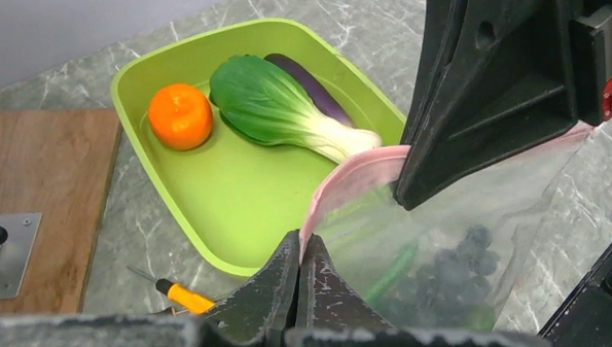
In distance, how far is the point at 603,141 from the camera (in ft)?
2.027

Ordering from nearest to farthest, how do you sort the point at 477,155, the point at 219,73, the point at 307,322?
the point at 307,322 < the point at 477,155 < the point at 219,73

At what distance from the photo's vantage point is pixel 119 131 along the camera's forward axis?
591mm

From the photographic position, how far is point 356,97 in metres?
0.583

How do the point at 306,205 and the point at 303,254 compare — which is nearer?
the point at 303,254

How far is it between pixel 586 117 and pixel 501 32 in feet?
0.199

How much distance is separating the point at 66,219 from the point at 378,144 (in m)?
0.362

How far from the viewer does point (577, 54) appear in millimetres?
155

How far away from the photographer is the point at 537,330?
445mm

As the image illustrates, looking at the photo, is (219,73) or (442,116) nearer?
(442,116)

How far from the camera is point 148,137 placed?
56.4 cm

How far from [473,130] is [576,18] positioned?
0.171ft

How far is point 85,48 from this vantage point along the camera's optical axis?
695 mm

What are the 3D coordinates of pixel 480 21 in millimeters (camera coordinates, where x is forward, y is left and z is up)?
(149, -59, 51)

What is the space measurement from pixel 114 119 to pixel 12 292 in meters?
0.245

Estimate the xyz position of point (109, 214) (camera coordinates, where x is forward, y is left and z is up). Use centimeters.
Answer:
(52.0, 22.7, -4.8)

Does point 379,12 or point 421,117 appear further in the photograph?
point 379,12

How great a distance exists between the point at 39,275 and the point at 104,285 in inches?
2.50

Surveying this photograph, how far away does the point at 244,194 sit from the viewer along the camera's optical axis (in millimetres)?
538

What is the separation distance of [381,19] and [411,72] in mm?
147

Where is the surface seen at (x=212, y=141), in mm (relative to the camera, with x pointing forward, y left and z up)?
(588, 122, 41)

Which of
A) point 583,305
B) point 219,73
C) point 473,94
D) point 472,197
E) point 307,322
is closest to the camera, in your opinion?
point 307,322

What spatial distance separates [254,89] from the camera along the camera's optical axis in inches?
21.84
